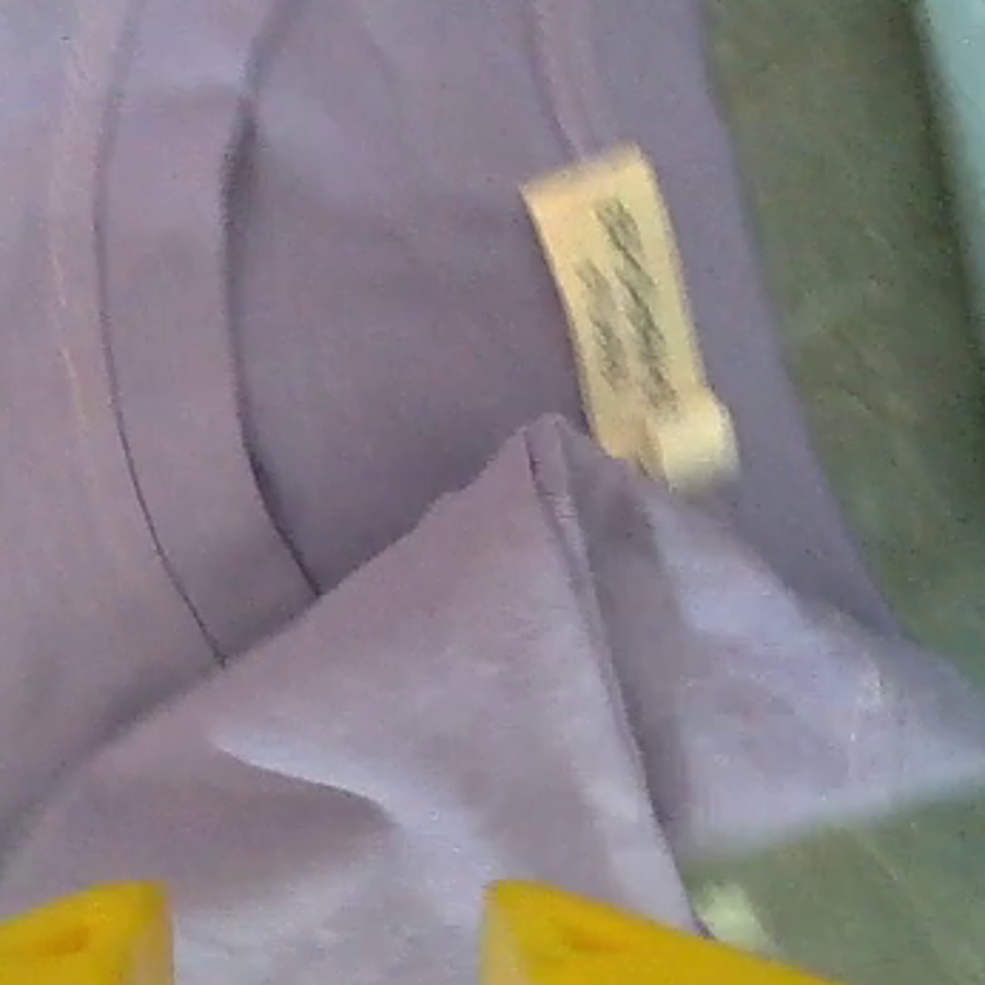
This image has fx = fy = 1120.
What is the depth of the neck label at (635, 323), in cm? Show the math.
Physical span ≈ 1.7 cm
Edges: (573, 343), (690, 307)
Span in pixels = sqrt((690 - 573)^2 + (343 - 307)^2) = 122 px
Depth = focal length * physical span / span in pixels = 1120 * 1.7 / 122 = 15.6 cm
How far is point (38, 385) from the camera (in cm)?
15.2
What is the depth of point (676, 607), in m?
0.138
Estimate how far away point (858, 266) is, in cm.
15.2
